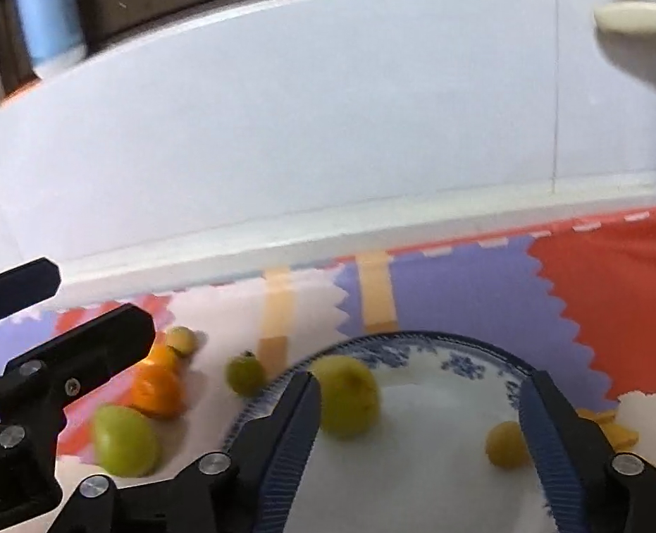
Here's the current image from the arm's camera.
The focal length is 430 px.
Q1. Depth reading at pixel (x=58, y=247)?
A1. 16.5 inches

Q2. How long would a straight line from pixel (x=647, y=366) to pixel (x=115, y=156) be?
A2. 18.3 inches

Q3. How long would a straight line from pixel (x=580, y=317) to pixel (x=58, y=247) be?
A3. 20.3 inches

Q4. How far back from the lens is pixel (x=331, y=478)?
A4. 9.2 inches

